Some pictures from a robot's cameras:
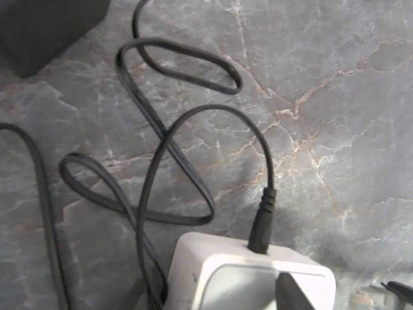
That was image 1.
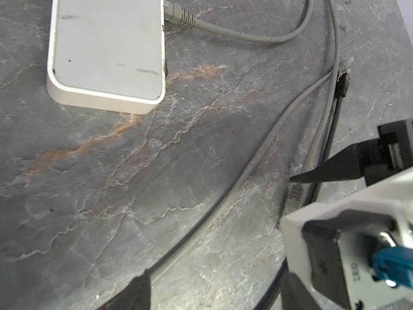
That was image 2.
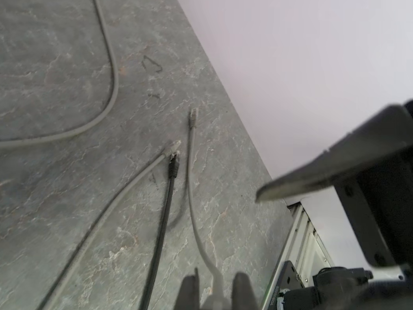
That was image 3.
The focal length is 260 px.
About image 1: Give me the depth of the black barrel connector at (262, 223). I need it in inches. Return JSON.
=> {"estimate_in": 4.3}
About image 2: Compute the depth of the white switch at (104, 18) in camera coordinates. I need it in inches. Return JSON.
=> {"estimate_in": 6.6}
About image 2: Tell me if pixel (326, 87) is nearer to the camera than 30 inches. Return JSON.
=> {"estimate": true}
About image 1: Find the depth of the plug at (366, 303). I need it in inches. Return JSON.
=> {"estimate_in": 5.1}
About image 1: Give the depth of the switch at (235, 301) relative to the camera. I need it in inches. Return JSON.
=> {"estimate_in": 3.6}
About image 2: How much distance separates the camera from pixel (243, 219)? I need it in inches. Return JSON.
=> {"estimate_in": 8.9}
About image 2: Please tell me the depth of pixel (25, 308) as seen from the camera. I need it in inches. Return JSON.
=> {"estimate_in": 5.6}
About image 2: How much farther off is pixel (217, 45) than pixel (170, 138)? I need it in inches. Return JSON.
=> {"estimate_in": 1.6}
